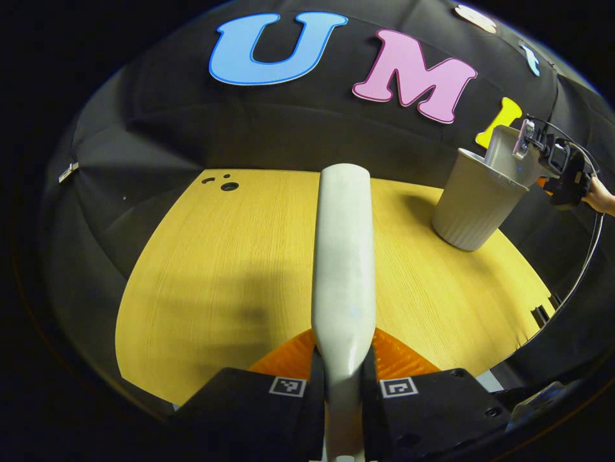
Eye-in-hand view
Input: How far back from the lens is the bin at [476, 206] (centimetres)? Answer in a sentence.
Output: The distance between the lens and the bin at [476, 206] is 37 centimetres.
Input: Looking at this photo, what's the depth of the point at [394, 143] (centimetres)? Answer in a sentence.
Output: The z-distance from the camera to the point at [394, 143] is 60 centimetres.
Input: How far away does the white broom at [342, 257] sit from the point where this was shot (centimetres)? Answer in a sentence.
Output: Relative to the camera, the white broom at [342, 257] sits at a depth of 12 centimetres.
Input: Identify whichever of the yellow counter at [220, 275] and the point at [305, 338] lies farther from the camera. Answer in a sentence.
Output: Between the point at [305, 338] and the yellow counter at [220, 275], the one that lies farther from the camera is the yellow counter at [220, 275].
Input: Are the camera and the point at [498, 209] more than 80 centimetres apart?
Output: nope
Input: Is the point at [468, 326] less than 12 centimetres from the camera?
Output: nope
